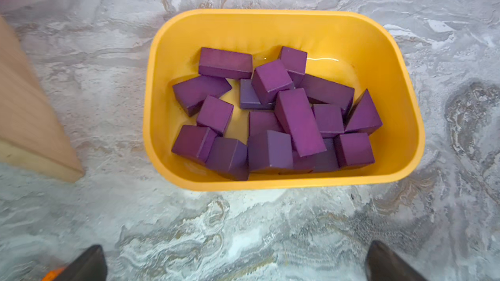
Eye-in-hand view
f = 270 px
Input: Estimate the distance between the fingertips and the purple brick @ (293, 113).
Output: 7.0 inches
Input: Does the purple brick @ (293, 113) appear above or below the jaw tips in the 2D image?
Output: above
